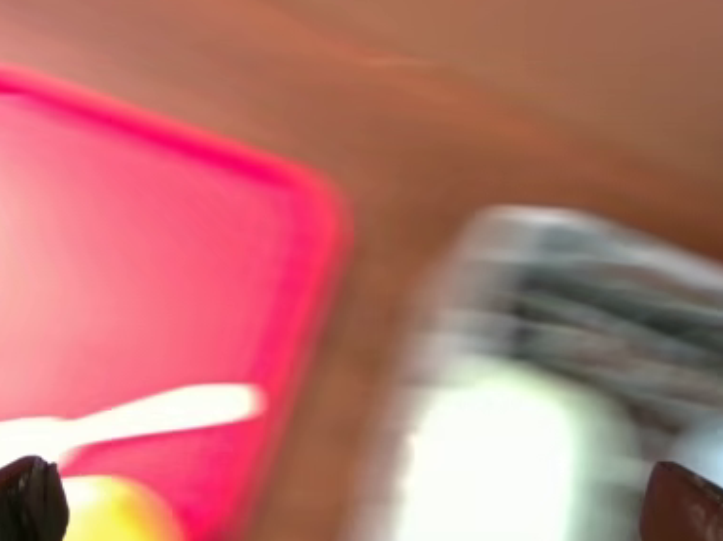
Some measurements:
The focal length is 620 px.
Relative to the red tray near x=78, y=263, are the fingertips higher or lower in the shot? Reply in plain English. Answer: In the shot, the fingertips appear lower than the red tray near x=78, y=263.
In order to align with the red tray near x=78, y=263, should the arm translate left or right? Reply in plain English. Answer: Compared with the jaws, the red tray is off to the left.
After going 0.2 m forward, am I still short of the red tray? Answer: yes
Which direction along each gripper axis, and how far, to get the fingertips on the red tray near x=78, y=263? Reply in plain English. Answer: In the tool frame, the offset from the fingertips to the red tray near x=78, y=263 is 0.177 m to the left, 0.093 m down and 0.290 m forward.
